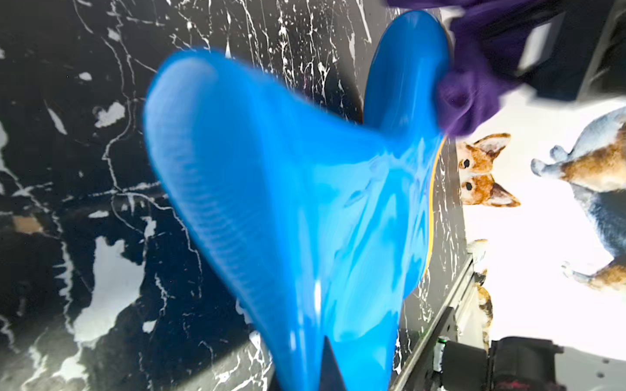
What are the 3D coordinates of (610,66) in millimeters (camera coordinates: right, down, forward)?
(189, -77, 187)

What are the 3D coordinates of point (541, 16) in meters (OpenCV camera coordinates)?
(0.158, -0.117, 0.202)

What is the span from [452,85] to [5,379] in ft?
0.98

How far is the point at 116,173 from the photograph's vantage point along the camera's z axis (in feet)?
0.43

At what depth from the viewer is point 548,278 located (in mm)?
597

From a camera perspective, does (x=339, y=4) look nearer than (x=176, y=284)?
No

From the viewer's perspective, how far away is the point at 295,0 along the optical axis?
0.757 feet

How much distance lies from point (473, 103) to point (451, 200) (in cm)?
35.1

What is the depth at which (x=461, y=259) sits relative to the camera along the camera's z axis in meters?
0.60

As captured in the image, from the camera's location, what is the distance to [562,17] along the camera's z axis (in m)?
0.19

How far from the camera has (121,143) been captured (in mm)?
134

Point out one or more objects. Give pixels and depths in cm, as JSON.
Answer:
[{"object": "purple cloth", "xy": [473, 23], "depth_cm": 23.0}]

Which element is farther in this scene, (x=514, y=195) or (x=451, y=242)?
(x=514, y=195)

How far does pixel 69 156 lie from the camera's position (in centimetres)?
11.9

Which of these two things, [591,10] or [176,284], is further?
[591,10]

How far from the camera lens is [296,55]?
0.23 metres

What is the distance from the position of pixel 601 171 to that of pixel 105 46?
717 millimetres

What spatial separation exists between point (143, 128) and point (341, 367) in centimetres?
14.3
